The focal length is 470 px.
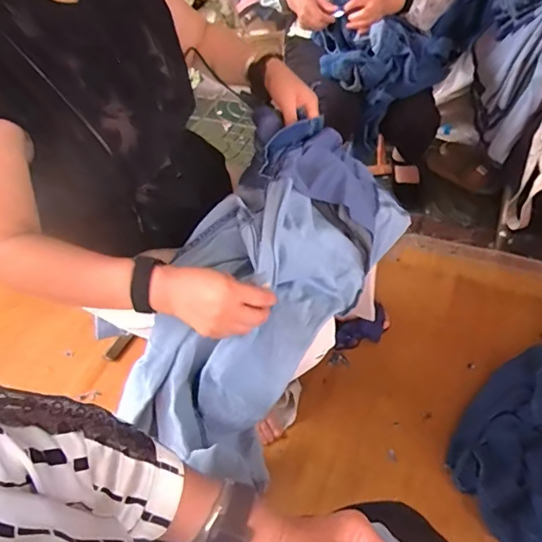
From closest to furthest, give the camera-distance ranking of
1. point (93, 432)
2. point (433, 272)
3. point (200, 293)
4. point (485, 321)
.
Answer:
point (93, 432)
point (200, 293)
point (485, 321)
point (433, 272)

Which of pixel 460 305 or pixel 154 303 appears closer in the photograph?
pixel 154 303

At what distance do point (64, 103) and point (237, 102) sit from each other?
1424 millimetres

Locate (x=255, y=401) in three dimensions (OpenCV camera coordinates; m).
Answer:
(-0.023, 0.187, 0.666)

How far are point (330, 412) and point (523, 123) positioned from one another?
79.9 centimetres

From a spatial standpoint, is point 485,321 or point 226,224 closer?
point 226,224

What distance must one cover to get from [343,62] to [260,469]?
35.08 inches

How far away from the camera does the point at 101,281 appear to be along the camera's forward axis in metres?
0.583

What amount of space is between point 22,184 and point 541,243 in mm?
1312

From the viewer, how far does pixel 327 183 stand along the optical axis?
0.728 m

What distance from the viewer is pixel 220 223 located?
28.04 inches

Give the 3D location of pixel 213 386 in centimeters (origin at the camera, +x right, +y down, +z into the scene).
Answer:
(-8.3, 16.7, 67.6)

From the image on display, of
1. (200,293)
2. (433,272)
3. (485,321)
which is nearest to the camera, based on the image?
(200,293)

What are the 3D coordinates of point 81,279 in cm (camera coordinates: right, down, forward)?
(-23.7, 1.0, 58.2)

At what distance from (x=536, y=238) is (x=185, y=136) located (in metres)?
1.080

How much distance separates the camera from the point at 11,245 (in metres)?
0.585

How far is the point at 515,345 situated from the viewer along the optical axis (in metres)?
1.045

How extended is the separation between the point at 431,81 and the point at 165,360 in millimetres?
869

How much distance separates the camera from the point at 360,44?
1067mm

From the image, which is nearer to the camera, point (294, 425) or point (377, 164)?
point (294, 425)

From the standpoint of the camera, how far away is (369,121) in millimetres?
1116

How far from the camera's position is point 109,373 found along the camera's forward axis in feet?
3.904

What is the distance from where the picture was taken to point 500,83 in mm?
1126
